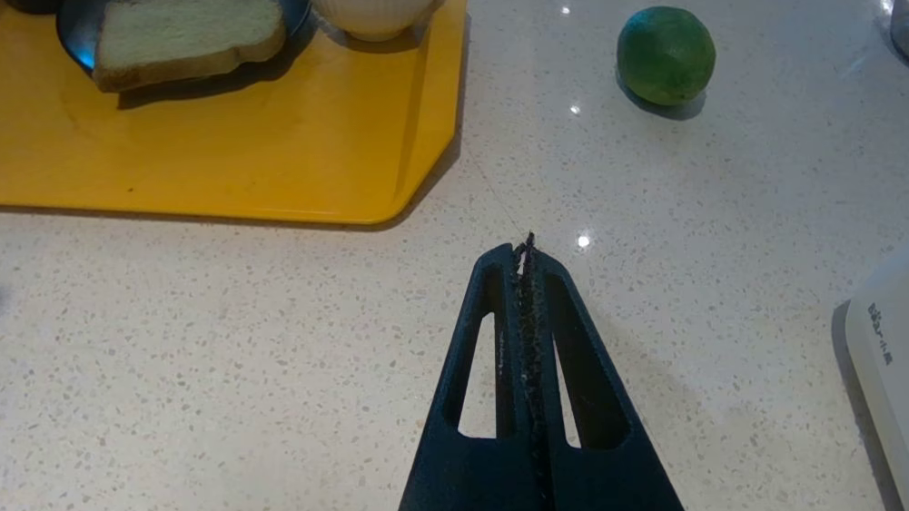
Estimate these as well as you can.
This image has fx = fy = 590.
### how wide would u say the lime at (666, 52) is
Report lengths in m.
Maybe 0.067 meters.

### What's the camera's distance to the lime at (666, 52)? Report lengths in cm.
Looks like 40.7 centimeters.

